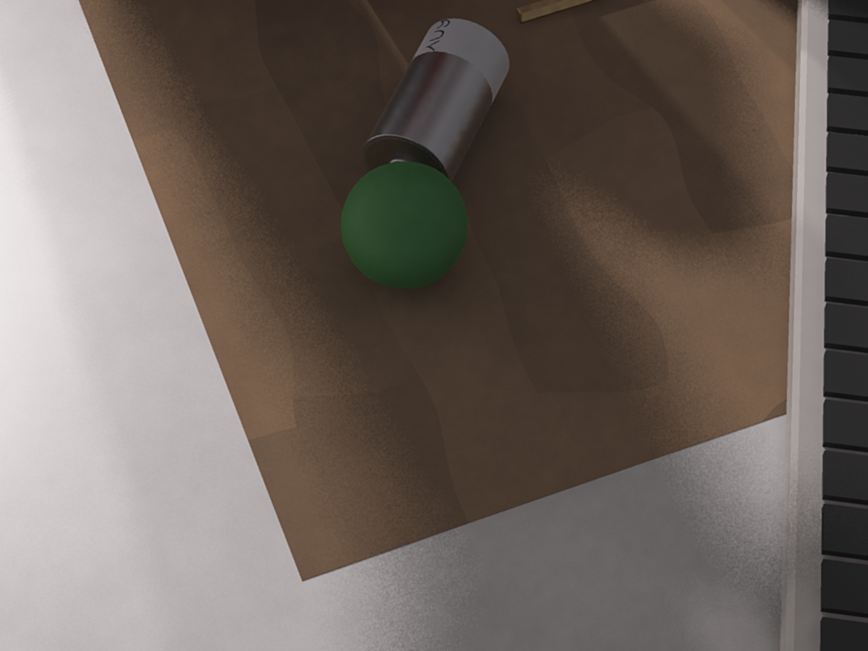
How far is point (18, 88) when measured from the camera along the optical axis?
629mm

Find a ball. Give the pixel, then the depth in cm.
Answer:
(404, 225), 54.4 cm

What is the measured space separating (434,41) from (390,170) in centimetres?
7.2

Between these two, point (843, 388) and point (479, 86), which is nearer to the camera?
point (843, 388)

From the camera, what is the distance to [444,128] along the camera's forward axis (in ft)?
1.90

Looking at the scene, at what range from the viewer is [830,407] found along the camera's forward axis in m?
0.53

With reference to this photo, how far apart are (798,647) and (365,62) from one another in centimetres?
27.9

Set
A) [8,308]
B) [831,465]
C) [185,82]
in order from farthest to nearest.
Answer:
[185,82] → [8,308] → [831,465]

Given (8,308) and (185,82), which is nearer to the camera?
(8,308)

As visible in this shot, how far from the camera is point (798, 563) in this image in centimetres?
50.2

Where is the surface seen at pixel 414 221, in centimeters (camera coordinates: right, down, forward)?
(-0.6, -3.4, 54.4)

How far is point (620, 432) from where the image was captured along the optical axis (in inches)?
21.42

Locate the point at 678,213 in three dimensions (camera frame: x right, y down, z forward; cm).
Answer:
(8.7, -4.0, 59.7)

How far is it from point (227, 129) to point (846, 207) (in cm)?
22.4

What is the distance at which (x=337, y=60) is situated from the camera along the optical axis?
0.64 metres

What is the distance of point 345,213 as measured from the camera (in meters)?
0.56

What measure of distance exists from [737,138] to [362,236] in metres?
0.16

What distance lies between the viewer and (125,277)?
0.58 meters
